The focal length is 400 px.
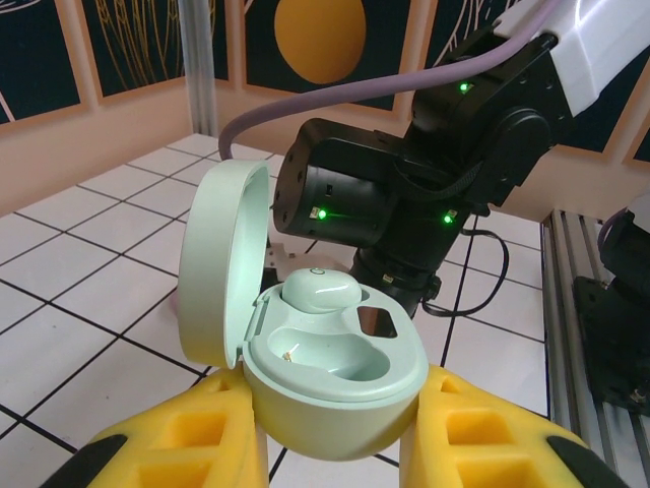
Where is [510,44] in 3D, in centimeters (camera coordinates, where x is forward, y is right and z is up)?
(19.8, 9.3, 10.0)

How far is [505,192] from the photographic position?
0.232 m

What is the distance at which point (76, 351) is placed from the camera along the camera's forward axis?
37.6 cm

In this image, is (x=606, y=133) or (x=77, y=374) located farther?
(x=606, y=133)

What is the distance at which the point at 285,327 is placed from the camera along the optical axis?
9.0cm

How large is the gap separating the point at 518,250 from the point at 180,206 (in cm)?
50.6

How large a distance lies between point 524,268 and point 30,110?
71.9 cm

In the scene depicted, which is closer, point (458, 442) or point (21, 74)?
point (458, 442)

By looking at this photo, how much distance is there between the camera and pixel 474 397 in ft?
0.249

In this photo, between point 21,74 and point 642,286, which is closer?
point 642,286

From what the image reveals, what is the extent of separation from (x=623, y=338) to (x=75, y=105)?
785 millimetres

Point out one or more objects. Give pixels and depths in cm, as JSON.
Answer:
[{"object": "seated earbud", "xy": [321, 290], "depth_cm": 10.0}]

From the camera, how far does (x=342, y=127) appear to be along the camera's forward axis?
23.6cm

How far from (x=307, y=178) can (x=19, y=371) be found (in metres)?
0.329

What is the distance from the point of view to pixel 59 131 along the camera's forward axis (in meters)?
0.601

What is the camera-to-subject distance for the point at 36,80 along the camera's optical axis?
55.2 cm

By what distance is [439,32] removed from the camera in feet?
2.112

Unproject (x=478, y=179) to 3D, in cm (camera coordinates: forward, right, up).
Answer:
(22.1, 8.6, 3.7)
